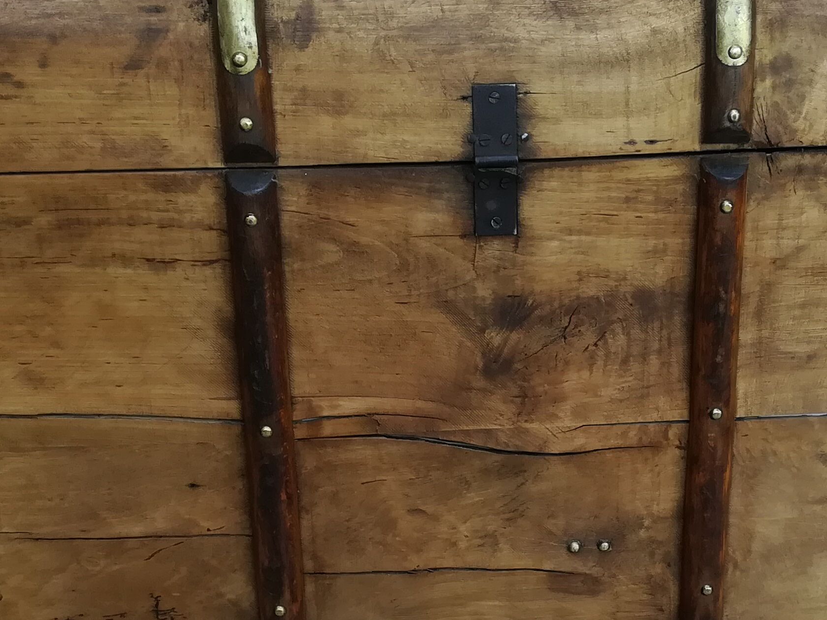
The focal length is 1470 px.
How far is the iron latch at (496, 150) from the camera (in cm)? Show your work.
Endpoints: (495, 83), (499, 235)
True size ≈ 9.8 cm
Apparent size = √((499 − 495)² + (235 − 83)²) = 152 px
Distance from the camera = focal length × true size / apparent size = 1470 × 9.8 / 152 = 94.8 cm
